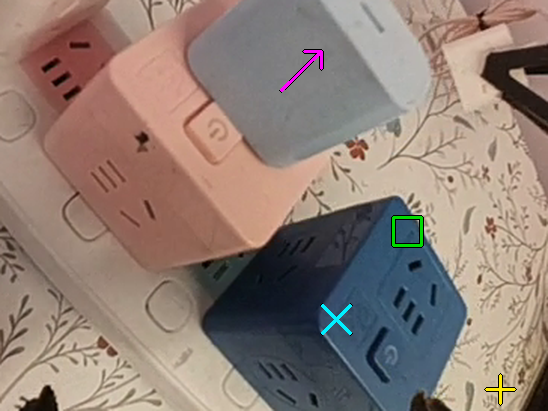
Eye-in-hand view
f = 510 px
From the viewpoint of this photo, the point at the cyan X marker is 13.7cm away.
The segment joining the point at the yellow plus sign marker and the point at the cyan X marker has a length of 29.0cm.
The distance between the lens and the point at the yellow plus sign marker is 35.4cm.
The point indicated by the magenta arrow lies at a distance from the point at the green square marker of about 8.3cm.
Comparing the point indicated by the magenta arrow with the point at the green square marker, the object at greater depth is the point at the green square marker.
